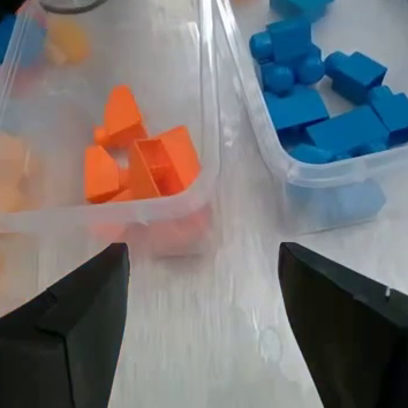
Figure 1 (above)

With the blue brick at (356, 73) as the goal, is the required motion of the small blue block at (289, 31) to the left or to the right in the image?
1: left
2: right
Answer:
2
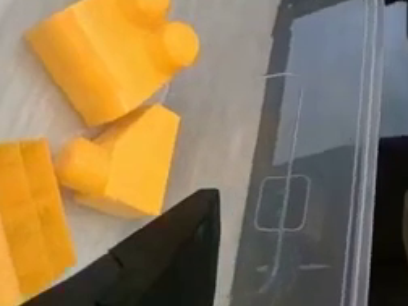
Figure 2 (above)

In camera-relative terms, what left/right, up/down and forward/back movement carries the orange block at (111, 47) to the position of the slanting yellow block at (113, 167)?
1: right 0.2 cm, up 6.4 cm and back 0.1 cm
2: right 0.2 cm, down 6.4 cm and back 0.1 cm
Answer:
2
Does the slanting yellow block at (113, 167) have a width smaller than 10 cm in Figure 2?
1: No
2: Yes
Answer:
2
